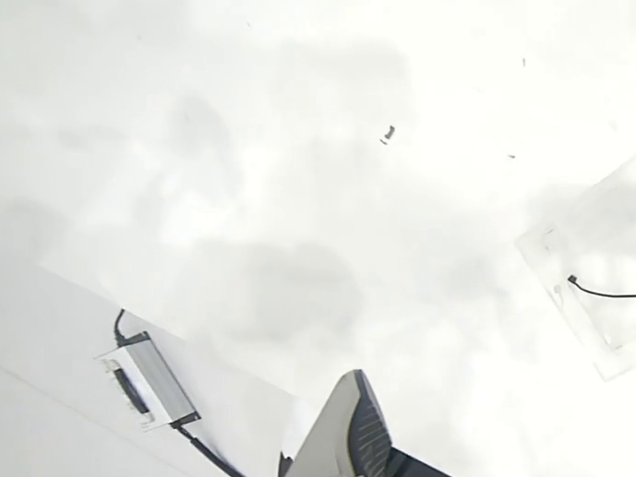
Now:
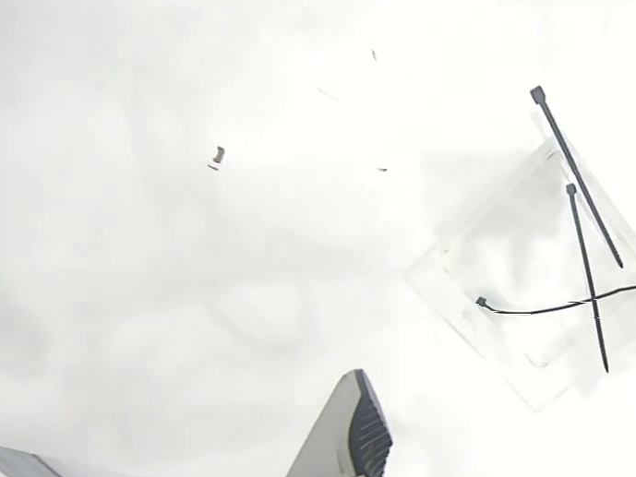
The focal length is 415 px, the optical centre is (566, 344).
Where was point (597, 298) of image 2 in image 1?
out of view
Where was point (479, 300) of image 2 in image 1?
[570, 278]
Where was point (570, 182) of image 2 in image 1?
out of view
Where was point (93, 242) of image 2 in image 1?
[286, 193]
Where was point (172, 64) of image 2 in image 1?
[370, 60]
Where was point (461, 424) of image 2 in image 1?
[536, 389]
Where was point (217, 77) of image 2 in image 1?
[401, 72]
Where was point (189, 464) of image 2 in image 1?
[315, 384]
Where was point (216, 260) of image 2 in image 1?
[370, 218]
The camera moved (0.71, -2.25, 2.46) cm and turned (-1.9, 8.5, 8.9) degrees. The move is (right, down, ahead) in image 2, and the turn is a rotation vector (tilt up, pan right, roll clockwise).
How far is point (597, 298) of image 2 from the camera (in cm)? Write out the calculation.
In image 1: out of view, so can't triangulate
Depth by eye ~ 23.0 cm
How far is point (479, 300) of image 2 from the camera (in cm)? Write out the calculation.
In image 1: (570, 278)
Lens distortion: small
Corrected for the turn = (570, 278) rotated by (1.9, -8.5, -8.9) degrees = (497, 268)
Disparity in y = 268 - 300 = -32 px
Pixels from centre = 268 - 344 = -76 px
Depth = (focal length * move down - pixels from centre * move ahead) / disparity = (415 * (-2.25) - (-76) * 2.46) / (-32) = (-933.75 - (-186.96)) / (-32) = -746.79 / (-32) = 23.3 cm
